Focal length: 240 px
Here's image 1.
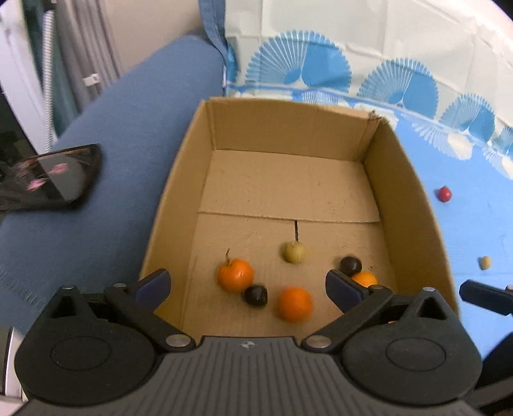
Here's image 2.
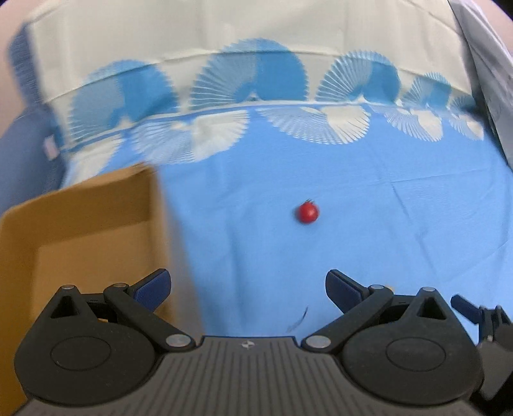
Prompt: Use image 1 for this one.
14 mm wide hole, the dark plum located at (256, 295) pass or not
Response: No

